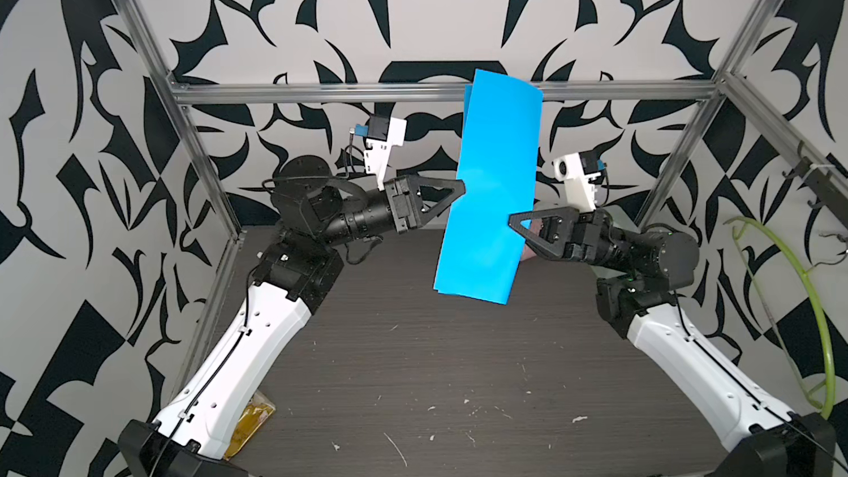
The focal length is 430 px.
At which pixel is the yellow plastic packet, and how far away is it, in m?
(255, 413), 0.878 m
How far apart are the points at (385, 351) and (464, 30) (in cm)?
70.3
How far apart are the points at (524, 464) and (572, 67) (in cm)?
82.6
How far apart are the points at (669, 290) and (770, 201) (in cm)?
51.1
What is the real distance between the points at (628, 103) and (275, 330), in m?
0.94
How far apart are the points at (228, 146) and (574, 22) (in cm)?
82.3
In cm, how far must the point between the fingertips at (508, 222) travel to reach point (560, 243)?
7.1
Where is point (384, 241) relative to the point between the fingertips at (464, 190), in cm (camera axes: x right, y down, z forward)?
-10.5, 6.5, 1.4
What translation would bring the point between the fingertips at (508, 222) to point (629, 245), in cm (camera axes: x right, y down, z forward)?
15.9, 2.9, 1.0
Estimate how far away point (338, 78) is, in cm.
92.6
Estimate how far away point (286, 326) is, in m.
0.47
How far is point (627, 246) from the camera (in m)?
0.56
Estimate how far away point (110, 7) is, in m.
0.79
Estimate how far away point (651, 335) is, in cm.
53.9
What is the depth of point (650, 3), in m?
0.83
